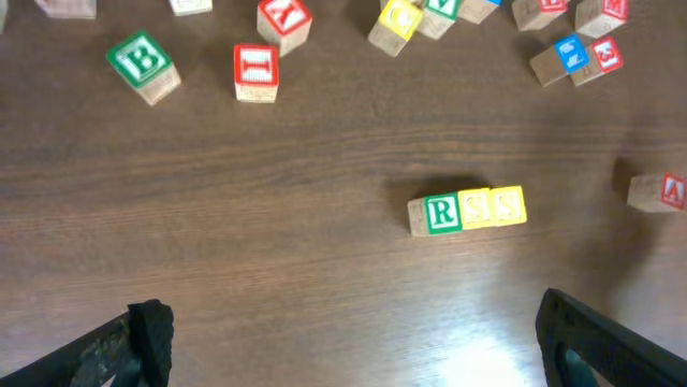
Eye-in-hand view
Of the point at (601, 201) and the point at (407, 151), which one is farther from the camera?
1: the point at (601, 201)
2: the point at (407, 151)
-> 1
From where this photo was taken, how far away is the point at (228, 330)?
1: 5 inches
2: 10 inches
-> 2
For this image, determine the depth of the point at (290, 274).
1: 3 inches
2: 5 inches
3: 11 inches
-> 3
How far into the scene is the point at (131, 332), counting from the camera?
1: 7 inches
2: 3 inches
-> 2
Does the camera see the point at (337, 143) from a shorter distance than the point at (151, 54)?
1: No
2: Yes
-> 1
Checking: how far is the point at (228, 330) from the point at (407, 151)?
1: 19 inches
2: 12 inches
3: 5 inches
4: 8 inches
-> 4
